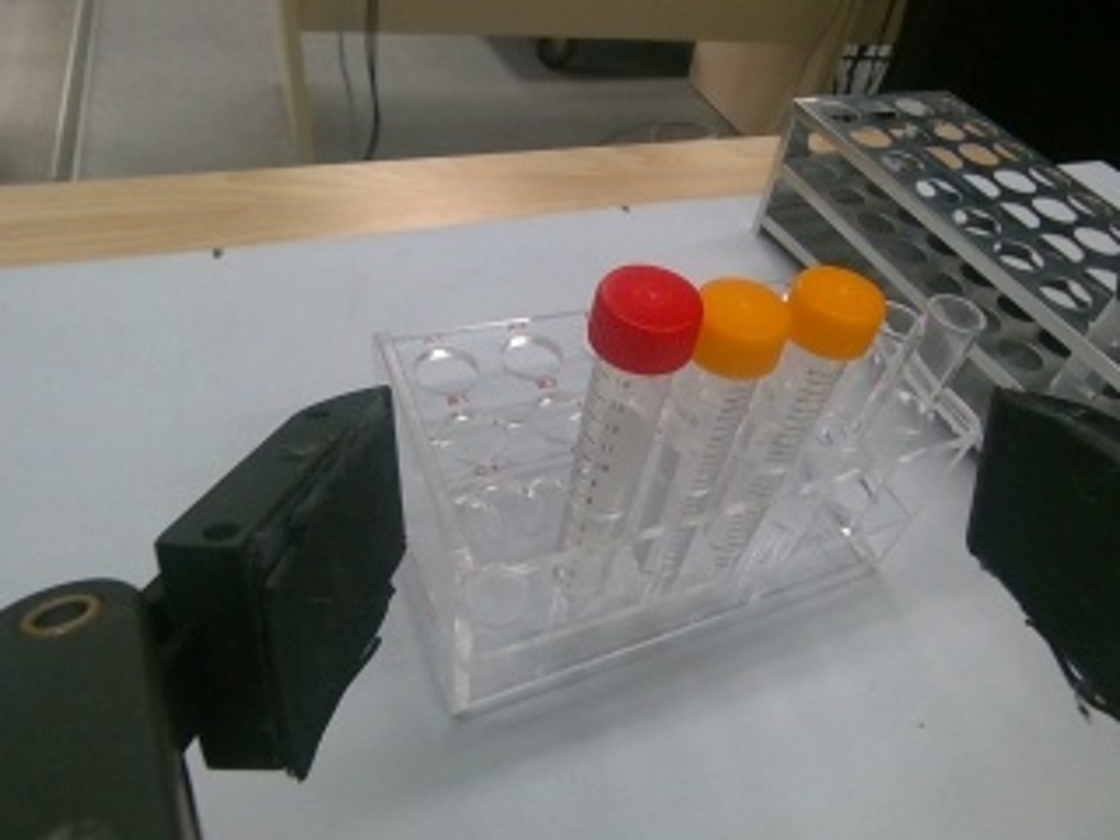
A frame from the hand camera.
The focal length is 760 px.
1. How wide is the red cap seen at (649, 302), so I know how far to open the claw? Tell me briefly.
Roughly 1.9 cm.
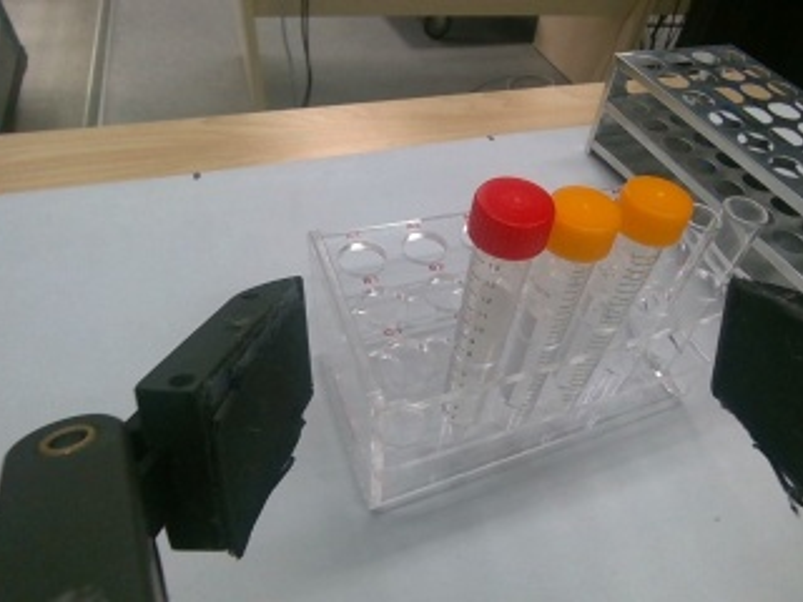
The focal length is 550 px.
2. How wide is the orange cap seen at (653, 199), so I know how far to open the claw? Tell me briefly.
Roughly 1.9 cm.
